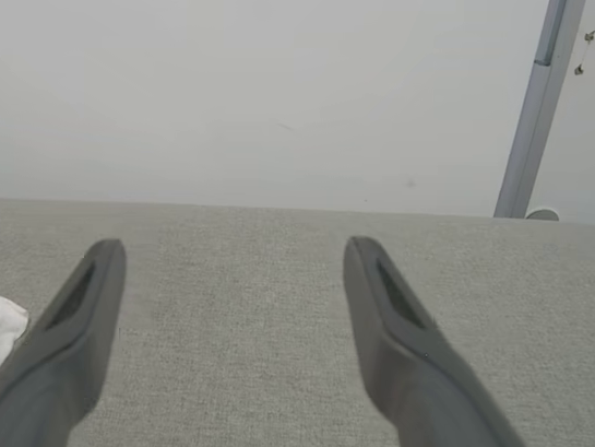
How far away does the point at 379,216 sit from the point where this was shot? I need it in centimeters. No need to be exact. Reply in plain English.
Measured from the camera, the point at 379,216 is 48 cm away.

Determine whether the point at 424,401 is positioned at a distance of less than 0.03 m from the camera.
Nope

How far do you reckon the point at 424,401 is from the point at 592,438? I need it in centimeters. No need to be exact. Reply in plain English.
The vector from the point at 424,401 to the point at 592,438 has a length of 27 cm.

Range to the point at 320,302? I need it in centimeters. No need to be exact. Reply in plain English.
In this image, the depth of the point at 320,302 is roughly 36 cm.

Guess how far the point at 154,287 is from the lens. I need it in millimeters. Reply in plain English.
The z-distance from the camera to the point at 154,287 is 358 mm.

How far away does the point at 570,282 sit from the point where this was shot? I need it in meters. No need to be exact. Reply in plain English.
The point at 570,282 lies at roughly 0.42 m from the camera.

